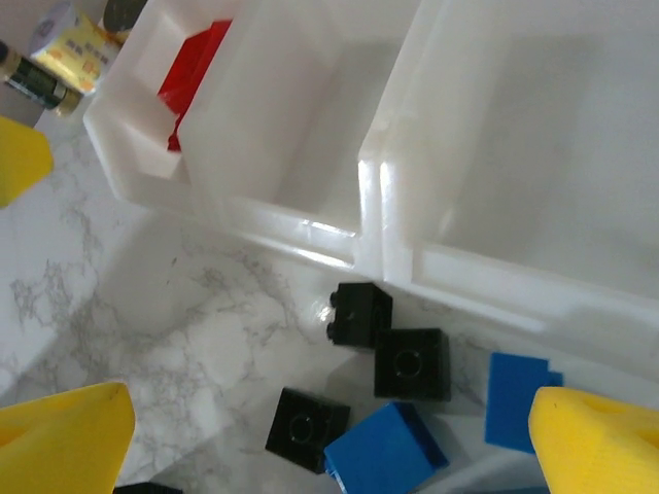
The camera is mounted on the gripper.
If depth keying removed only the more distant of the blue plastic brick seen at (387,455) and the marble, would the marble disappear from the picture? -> Yes
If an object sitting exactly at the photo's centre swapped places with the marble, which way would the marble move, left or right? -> Right
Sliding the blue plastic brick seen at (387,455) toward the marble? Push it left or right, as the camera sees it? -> Left
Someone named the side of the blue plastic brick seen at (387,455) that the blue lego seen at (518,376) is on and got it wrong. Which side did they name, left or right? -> Left
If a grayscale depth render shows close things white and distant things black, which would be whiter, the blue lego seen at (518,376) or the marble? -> The blue lego
